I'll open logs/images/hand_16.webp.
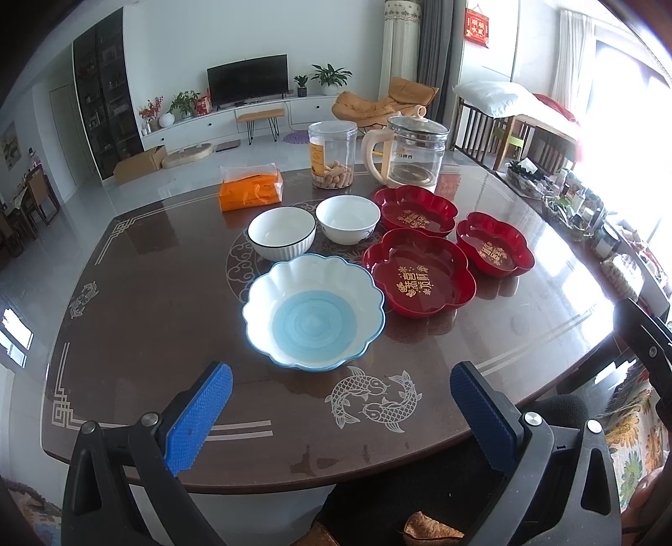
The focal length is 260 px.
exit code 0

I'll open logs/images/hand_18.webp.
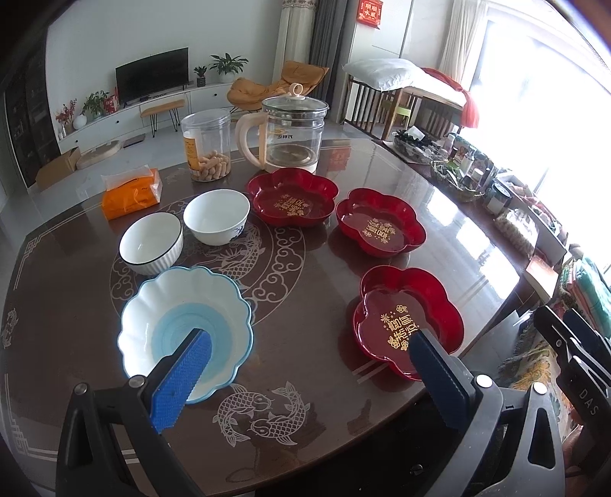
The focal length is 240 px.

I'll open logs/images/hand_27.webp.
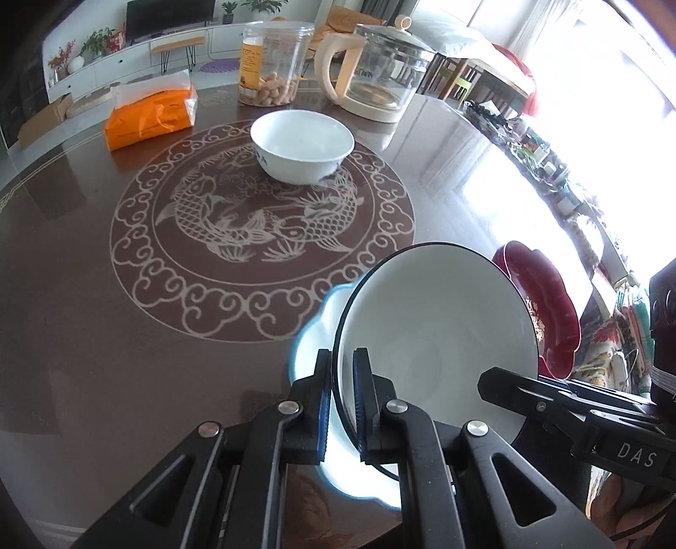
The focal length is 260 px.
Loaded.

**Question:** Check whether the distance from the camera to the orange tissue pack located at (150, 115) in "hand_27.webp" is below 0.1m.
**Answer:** Nope

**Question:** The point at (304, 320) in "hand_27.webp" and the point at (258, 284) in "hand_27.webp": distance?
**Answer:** About 0.051m

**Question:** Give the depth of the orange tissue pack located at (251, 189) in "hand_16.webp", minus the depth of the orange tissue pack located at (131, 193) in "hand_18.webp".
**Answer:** 0.139m

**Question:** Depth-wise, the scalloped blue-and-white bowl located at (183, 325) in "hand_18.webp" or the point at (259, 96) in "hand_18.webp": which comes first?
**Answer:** The scalloped blue-and-white bowl located at (183, 325) in "hand_18.webp"

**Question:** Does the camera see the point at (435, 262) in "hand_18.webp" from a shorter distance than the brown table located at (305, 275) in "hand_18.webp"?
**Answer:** Nope

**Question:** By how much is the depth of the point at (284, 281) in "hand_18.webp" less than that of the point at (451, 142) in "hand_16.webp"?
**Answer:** 1.795m

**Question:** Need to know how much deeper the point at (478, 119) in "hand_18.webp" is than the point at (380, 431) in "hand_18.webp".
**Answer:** About 1.570m

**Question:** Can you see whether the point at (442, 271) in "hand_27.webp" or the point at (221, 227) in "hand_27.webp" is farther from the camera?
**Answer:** The point at (221, 227) in "hand_27.webp"

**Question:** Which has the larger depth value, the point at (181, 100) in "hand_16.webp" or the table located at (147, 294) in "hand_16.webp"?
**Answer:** The point at (181, 100) in "hand_16.webp"

